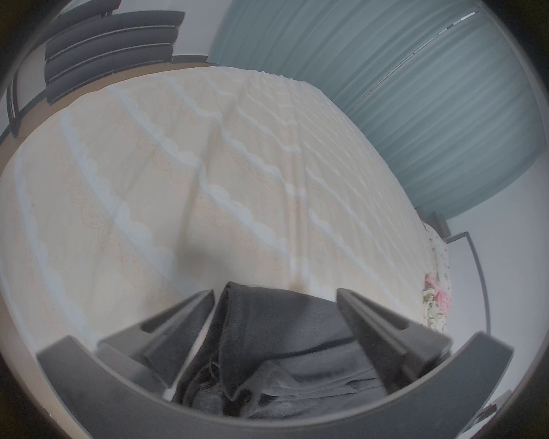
**Could you estimate how far the spot at pixel (286, 269) is from the camera?**
0.133 meters

**Is the spot at pixel (391, 129) less than 1.8 meters from the camera? Return a boolean.**
true

**Q: distance between the spot at pixel (369, 122) and the spot at pixel (391, 129)?**
0.210 meters

**Is the separation between the spot at pixel (322, 193) and the camera under 0.4 meters? Return a boolean.**
true

